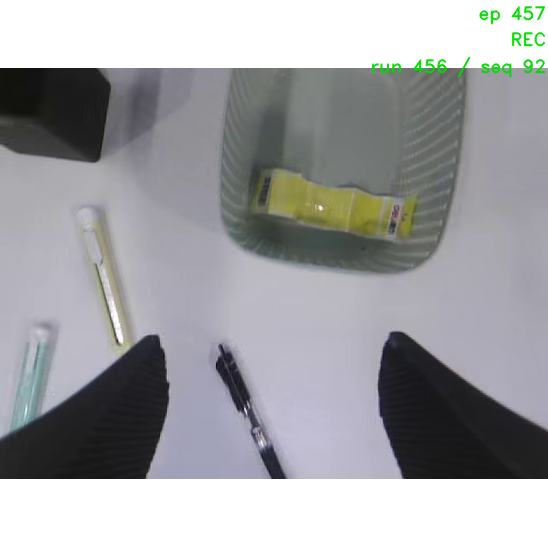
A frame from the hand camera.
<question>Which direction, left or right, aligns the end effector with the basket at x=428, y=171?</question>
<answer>Right</answer>
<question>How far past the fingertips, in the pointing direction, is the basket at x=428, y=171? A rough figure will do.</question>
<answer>26 centimeters</answer>
